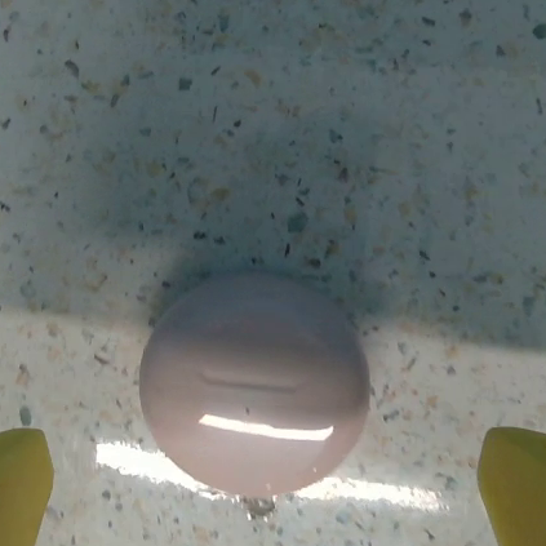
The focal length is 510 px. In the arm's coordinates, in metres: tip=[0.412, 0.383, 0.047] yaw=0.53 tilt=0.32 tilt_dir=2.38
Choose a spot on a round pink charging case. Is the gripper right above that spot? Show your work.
Round pink charging case: pixel (254, 384)
Going straight down, the gripper lands at: (270, 413)
Offset right in the image ≈ -0.003 m
Offset up in the image ≈ 0.006 m
Image right, in the arm's axes = (cos(yaw), sin(yaw)) = (cos(0.53), sin(0.53)) = (0.863, 0.506)
Image up, in the arm's axes = (-sin(yaw), cos(yaw)) = (-0.506, 0.863)
Move = offset right * image right + offset up * image up = -0.003 * (0.863, 0.506) + 0.006 * (-0.506, 0.863) = (-0.006, 0.004) m
Target = tip + move = (0.412, 0.383) + (-0.006, 0.004) = (0.406, 0.387) m
Length of the move = sqrt((-0.006)^2 + 0.004^2) = 0.007 m
Lined up (within 0.02 m)? 0.007 < 0.02, so yes
